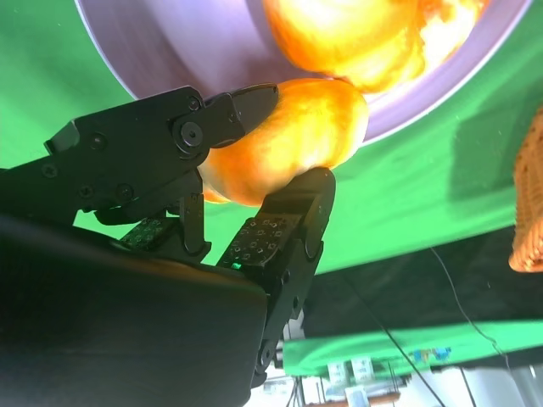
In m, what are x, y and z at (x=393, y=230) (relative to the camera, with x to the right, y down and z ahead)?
(0.132, 0.031, 0.371)

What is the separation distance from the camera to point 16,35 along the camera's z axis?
142mm

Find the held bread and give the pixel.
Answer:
[285, 140]

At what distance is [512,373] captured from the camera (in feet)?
4.55

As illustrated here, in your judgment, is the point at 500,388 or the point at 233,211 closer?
the point at 233,211

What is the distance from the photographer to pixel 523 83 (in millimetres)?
208

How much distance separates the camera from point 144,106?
0.336 ft

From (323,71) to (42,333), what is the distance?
14.0 centimetres

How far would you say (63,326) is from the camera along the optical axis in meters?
0.06

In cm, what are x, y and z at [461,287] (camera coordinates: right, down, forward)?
(41.3, 18.8, 72.6)

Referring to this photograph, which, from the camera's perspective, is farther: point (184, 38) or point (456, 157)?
point (456, 157)

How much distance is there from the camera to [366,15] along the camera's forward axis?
127 millimetres

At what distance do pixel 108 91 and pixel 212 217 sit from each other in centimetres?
14.0

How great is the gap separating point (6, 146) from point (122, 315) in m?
0.18

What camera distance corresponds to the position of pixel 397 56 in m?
0.14

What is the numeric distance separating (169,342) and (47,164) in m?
0.06

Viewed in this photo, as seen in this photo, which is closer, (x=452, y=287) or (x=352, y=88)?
(x=352, y=88)

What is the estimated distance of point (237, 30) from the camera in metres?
0.15
